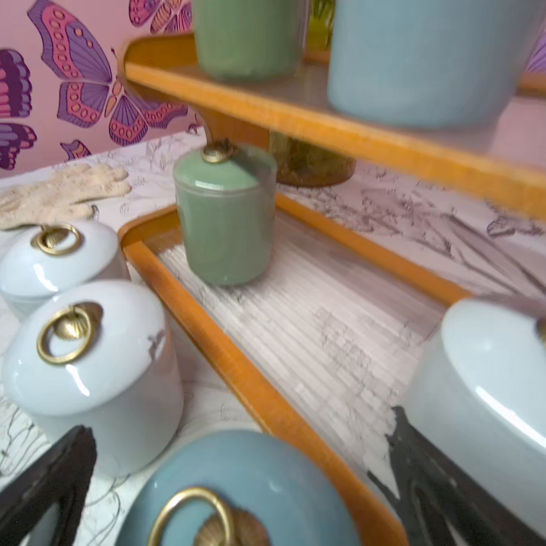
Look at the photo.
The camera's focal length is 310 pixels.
Q: Which direction, right or left, gets the blue canister seen at 427,59 over to the green canister seen at 224,175?
A: left
Q: Quick check: is the hand left or right of the white canister seen at 90,370 in the frame?
A: right
Q: Can you tell whether the green canister seen at 224,175 is farther from the camera or closer to it than the white canister seen at 90,370?
A: farther
Q: Along the gripper's pointing axis, does a displacement of 50 mm leave the fingertips short of the plane level with the blue canister seen at 427,59?
A: yes
Q: In the image, is the white canister seen at 90,370 down or up with respect to the blue canister seen at 427,59?
A: down
Q: Considering only the image's vertical axis, to reach the white canister seen at 90,370, which way does the green canister seen at 224,175 need to move?
A: down
